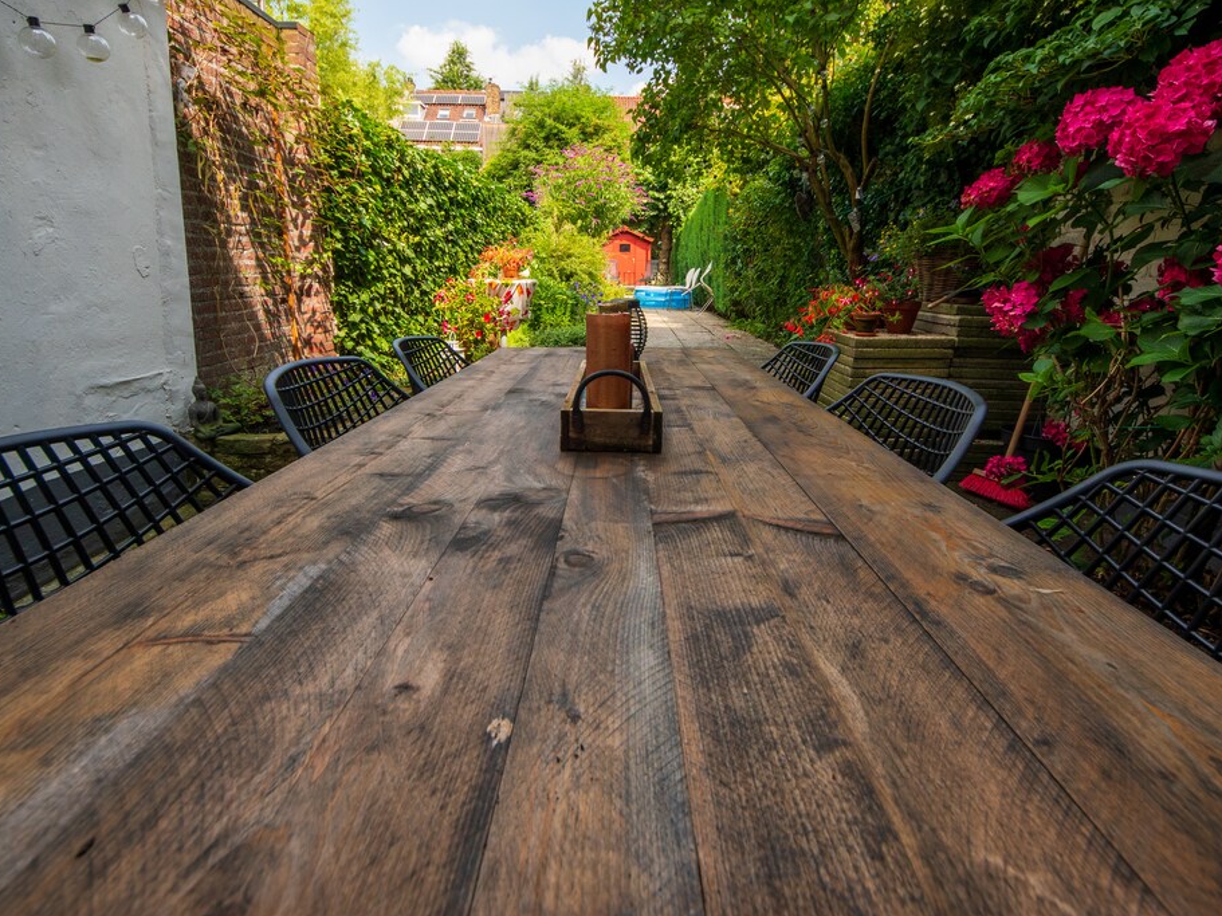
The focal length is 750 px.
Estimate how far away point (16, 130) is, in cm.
244.5
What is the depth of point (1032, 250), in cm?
221.4
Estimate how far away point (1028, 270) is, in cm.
225.6
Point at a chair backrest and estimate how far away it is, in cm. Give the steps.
Position in the image: (915, 417)
Edges: (839, 398), (977, 433)
Span in pixels = √((977 − 839)² + (433 − 398)²) = 142 px
True span ≈ 35.7 cm
Distance = focal length × true span ÷ span in pixels = 750 × 35.7 ÷ 142 = 188.6 cm
